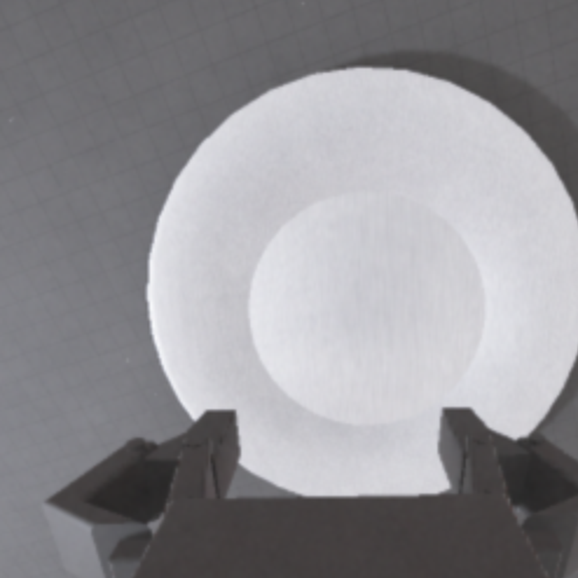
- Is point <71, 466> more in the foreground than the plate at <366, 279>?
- nope
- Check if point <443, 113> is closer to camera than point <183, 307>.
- yep
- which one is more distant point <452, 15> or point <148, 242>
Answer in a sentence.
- Point <148, 242>, it's more distant.
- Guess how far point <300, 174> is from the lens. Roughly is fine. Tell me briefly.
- 0.25m or so.
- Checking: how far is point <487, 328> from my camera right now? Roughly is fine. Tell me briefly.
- About 0.25m from the camera.
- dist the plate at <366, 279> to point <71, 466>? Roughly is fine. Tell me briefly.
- 0.24m or so.
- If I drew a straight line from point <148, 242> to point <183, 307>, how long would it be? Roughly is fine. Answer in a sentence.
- The distance is about 0.04m.
